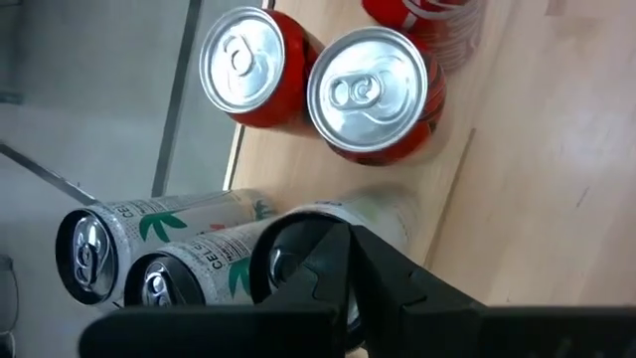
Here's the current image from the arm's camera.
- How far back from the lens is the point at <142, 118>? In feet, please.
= 5.3
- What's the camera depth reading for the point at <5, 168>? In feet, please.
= 7.2
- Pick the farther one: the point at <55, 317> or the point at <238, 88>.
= point at <55, 317>
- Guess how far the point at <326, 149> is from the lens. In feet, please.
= 0.9
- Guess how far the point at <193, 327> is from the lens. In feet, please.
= 0.1
